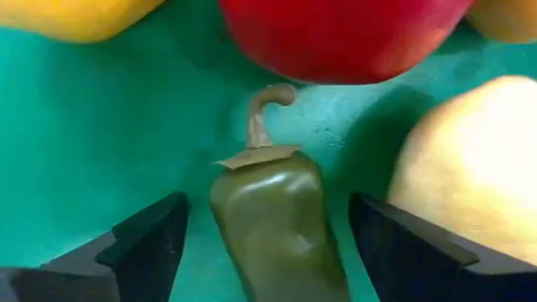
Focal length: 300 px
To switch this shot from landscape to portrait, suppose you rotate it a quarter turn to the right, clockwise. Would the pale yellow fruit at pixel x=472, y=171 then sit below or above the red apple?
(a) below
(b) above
a
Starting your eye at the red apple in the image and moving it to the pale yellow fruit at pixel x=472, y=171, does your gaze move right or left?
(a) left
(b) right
b
